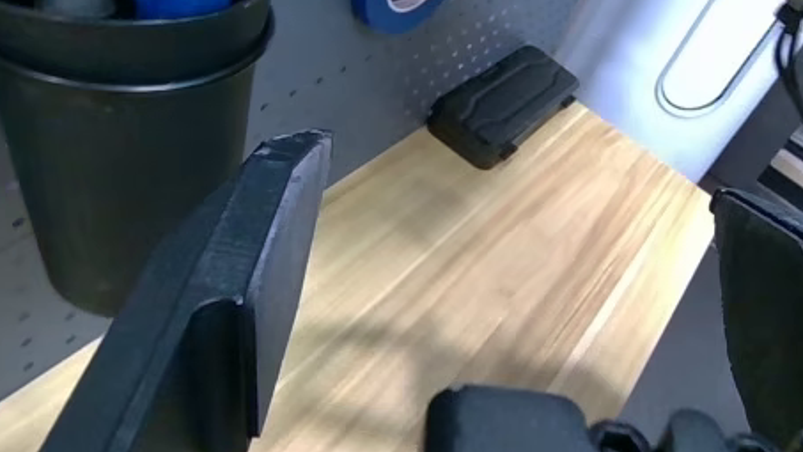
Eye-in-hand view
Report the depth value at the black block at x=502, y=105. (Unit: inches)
27.3 in

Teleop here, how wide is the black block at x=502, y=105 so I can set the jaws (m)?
0.086 m

